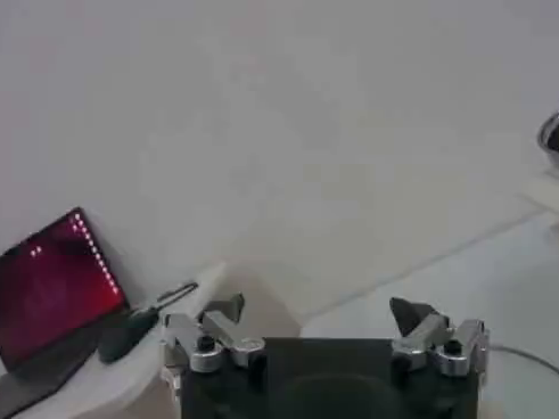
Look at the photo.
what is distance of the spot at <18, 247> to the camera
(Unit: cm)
85.6cm
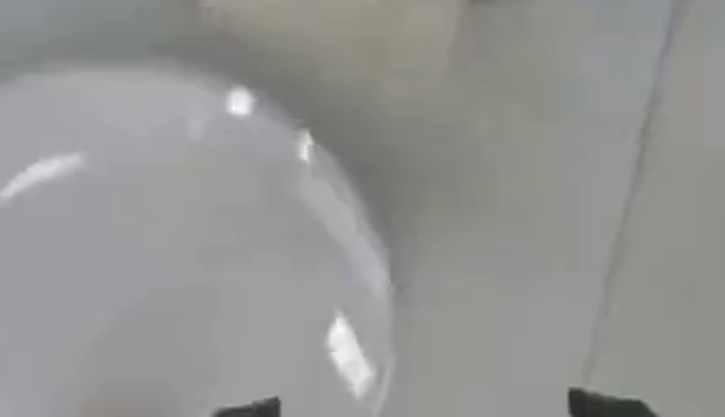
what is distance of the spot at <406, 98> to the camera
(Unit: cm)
47.6cm
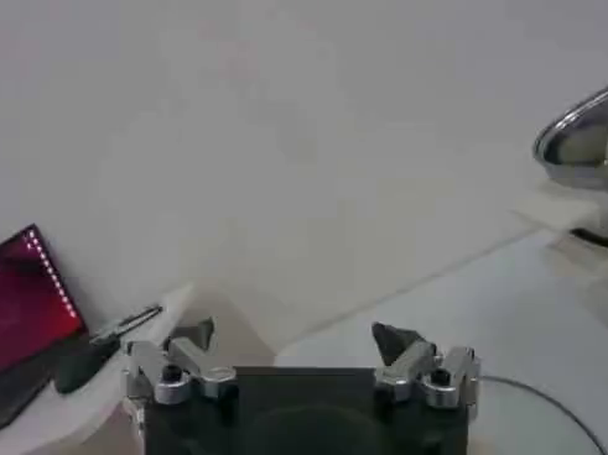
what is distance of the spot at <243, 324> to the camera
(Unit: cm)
80.5cm
